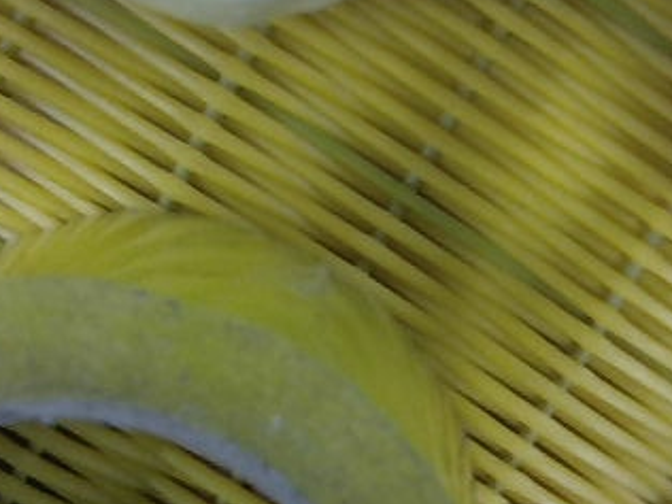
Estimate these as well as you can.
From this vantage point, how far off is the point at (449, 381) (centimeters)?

17.0

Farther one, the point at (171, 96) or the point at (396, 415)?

point at (171, 96)

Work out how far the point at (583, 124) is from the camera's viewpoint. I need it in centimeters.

15.9

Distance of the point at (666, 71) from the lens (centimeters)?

15.6

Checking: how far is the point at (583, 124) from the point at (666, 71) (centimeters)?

1.5

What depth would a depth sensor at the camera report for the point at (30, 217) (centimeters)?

16.7

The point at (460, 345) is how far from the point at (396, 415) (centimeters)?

5.0

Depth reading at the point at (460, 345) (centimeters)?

16.9

